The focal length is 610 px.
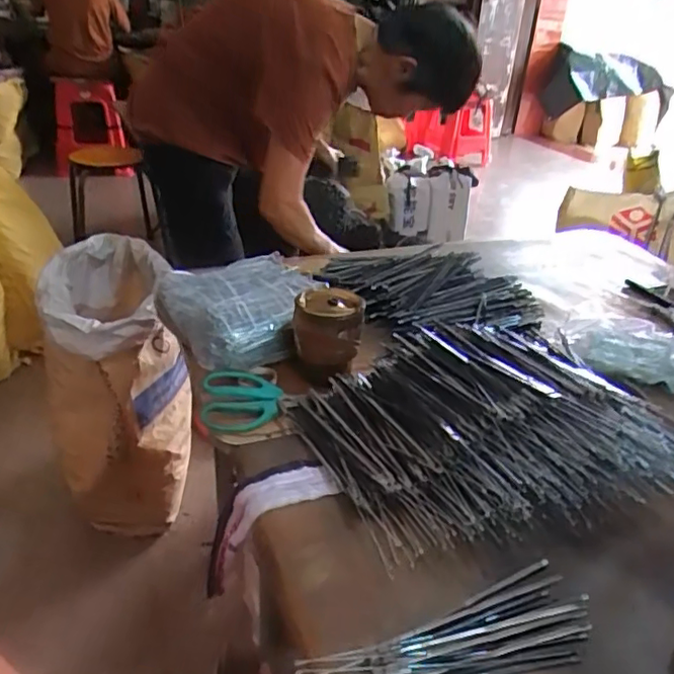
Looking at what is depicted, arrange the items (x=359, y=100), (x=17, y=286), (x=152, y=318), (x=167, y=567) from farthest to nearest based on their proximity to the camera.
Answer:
(x=359, y=100), (x=17, y=286), (x=167, y=567), (x=152, y=318)

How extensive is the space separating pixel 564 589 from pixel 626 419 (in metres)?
0.183

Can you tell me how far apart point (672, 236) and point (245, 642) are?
140.6cm

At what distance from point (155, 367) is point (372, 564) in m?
0.808

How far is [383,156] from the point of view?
2.788 meters

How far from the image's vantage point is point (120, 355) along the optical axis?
1.161m

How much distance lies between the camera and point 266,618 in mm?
1008

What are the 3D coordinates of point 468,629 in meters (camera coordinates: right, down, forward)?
(0.104, 0.233, 0.483)

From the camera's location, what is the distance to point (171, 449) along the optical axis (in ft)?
4.357

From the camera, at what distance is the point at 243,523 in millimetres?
600

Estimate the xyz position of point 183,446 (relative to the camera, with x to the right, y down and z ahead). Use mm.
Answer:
(-347, 248, 1376)

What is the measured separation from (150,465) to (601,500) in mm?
959

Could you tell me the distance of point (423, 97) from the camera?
1275 millimetres

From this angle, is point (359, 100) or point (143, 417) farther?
point (359, 100)

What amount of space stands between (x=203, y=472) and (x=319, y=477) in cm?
98.7

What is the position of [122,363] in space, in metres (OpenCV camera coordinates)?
(-0.408, 0.051, 1.159)

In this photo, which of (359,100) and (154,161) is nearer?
(154,161)

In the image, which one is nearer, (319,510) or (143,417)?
(319,510)

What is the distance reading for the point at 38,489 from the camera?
1.399 metres

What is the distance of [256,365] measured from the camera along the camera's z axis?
0.785 metres

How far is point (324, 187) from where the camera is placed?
2.013 meters

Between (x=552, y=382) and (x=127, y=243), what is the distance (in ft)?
3.548

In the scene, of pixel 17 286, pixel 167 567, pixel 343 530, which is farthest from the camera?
pixel 17 286
